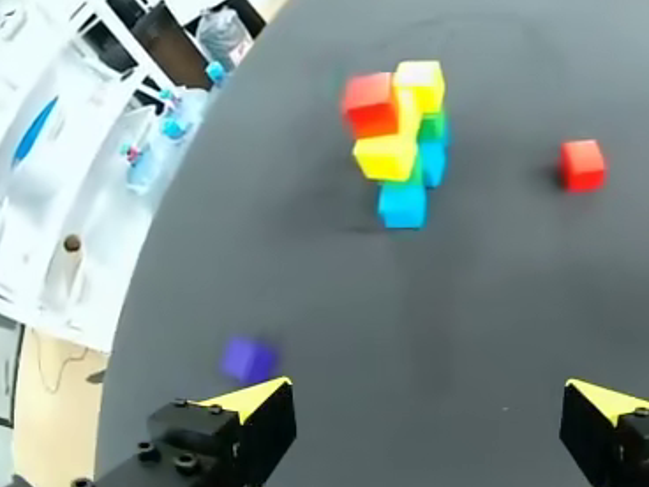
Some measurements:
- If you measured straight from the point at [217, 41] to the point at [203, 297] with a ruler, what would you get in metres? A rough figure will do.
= 1.95
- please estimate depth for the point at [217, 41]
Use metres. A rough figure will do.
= 1.84
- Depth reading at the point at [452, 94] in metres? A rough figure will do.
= 0.34
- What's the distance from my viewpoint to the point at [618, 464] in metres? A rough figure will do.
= 0.05
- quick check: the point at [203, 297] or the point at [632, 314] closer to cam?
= point at [632, 314]
